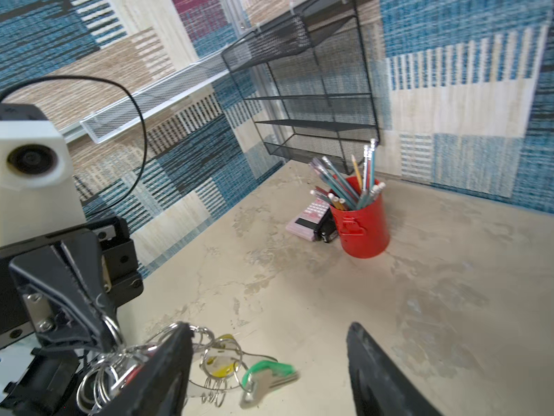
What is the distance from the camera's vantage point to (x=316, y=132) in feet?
2.346

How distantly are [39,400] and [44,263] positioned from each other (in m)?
0.385

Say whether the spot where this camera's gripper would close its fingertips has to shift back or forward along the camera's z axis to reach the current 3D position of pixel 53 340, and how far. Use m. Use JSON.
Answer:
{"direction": "forward", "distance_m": 0.051}

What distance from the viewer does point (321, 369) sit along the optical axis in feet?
1.124

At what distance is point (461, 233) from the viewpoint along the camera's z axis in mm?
409

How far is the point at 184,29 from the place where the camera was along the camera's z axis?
62.2 cm

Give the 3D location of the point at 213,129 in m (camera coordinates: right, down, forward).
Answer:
(-0.205, -0.234, 0.737)

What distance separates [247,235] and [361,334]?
561mm

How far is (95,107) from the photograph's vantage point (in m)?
0.560

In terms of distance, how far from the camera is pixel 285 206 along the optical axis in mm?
662

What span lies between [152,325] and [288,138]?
24.52 inches

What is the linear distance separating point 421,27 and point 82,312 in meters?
0.545

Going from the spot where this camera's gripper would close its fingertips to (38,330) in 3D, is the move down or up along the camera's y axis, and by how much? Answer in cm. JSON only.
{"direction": "down", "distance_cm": 2.6}

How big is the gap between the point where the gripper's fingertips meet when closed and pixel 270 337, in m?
0.348

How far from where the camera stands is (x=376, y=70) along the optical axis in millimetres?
485

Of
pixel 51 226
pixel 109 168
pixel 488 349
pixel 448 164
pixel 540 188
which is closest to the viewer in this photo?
pixel 51 226

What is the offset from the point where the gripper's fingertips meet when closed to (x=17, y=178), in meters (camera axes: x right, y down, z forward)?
(-0.145, -0.065, 0.034)

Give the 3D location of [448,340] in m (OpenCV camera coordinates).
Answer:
(0.223, 0.161, 0.312)

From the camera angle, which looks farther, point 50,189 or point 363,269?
point 363,269

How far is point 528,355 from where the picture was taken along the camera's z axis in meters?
0.276

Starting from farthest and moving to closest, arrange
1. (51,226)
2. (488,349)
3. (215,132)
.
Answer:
(215,132), (488,349), (51,226)

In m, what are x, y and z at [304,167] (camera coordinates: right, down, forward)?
(0.091, -0.124, 0.777)

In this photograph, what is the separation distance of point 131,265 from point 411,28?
0.524m

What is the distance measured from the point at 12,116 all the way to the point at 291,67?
25.39 inches

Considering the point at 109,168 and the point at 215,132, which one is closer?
the point at 109,168

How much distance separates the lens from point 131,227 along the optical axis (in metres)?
0.681

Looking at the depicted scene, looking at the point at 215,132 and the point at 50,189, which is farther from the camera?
the point at 215,132
